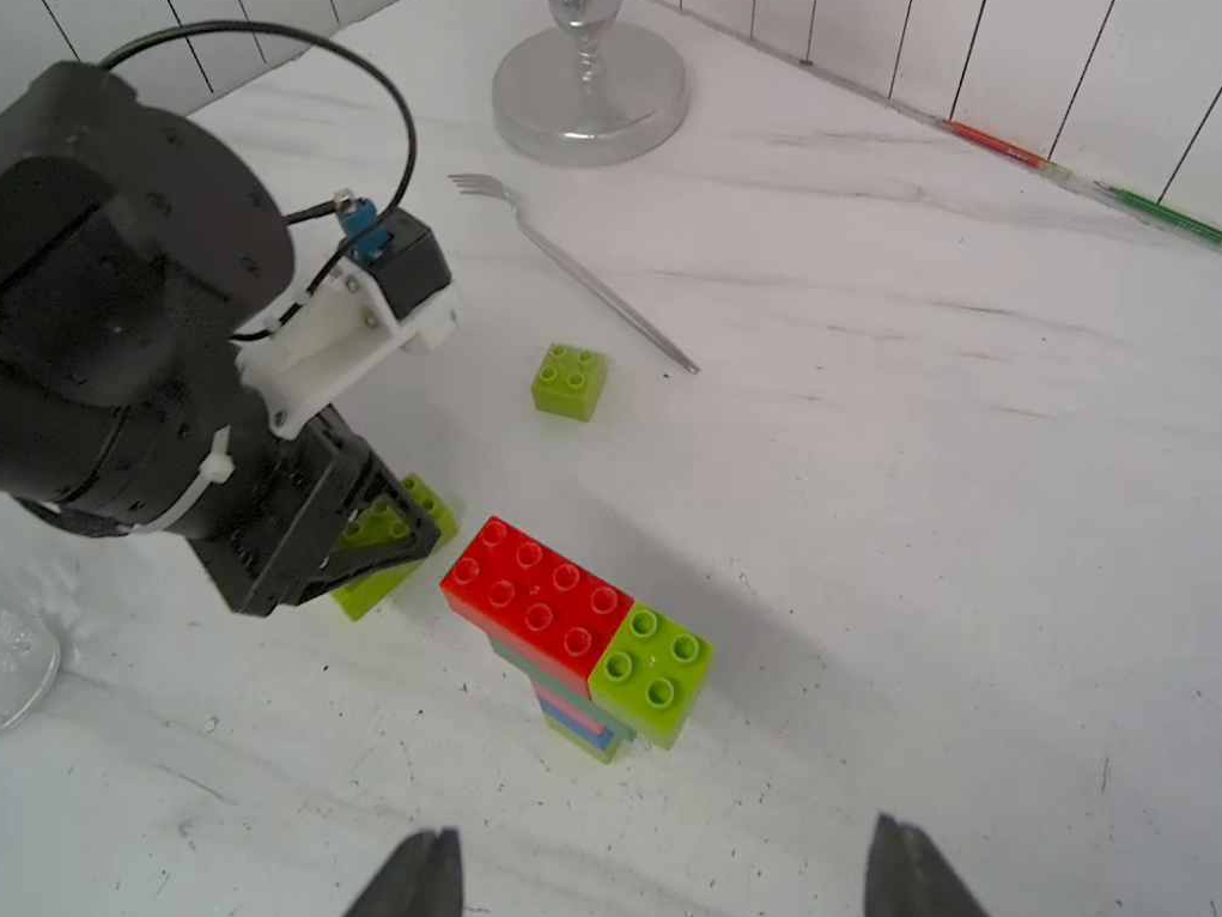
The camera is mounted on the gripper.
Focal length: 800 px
### How wide must the gripper open to fit around the small lime brick at (649, 674)? Measure in centimetres. Round it. Number only.
3

### Give me the range from the camera to the small lime brick at (649, 674). Measure in centimetres. Round it. Number only.
27

### The thin silver utensil is how far from the camera? Measure in centimetres. Round it. Number only.
55

### How far off is the small lime brick at (649, 674) from the thin silver utensil at (481, 186)? Measure in centimetres. Round it. Number only.
39

